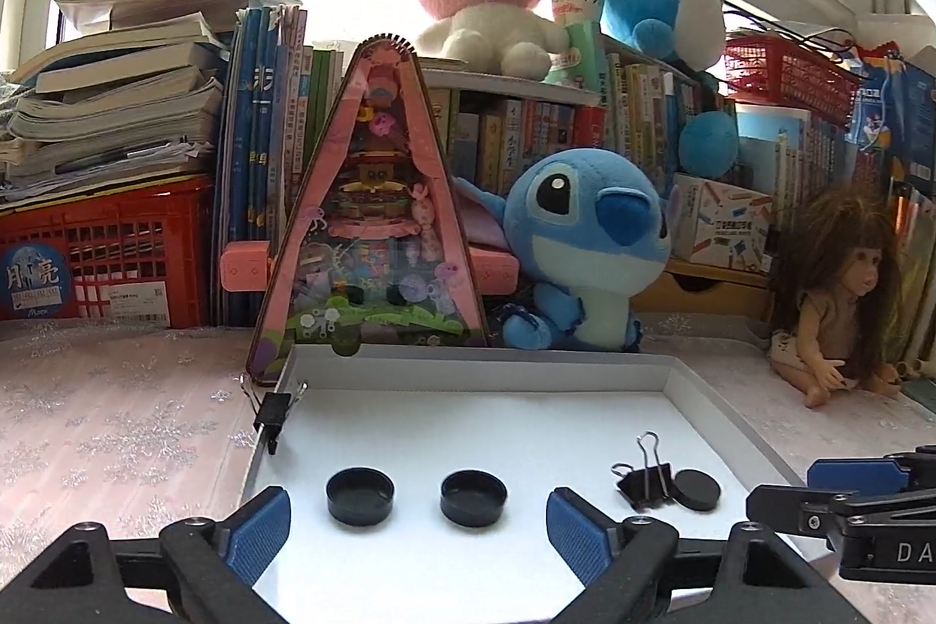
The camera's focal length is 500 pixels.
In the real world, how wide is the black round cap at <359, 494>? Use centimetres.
3
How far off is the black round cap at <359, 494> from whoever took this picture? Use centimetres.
25
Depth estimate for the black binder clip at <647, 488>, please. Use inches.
10
